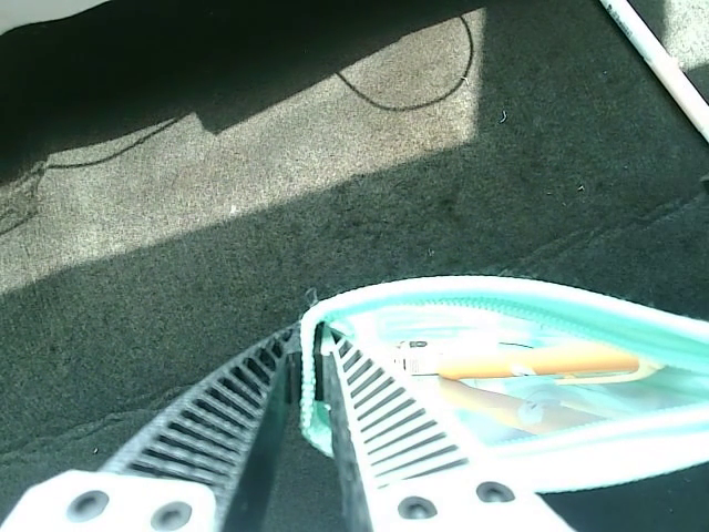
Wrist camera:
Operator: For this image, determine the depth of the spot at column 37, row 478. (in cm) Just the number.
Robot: 29
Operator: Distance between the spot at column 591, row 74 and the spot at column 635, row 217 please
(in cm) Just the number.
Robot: 8
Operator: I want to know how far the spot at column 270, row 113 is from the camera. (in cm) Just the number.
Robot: 29
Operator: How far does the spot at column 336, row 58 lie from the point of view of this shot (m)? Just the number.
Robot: 0.28
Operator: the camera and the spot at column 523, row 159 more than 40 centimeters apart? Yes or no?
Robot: no
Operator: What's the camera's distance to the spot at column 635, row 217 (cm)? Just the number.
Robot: 28
